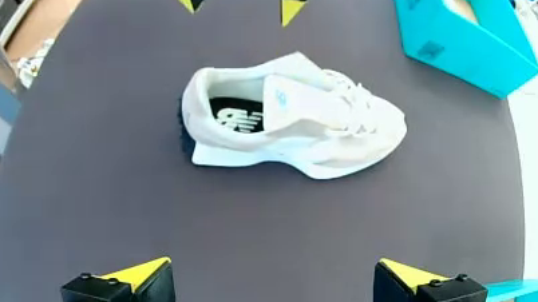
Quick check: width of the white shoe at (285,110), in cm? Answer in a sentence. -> I'd put it at 12.5 cm.
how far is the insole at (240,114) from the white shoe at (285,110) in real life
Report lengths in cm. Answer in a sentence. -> It comes to 7.1 cm.
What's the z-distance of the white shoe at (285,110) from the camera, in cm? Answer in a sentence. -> It's roughly 28.1 cm from the lens.
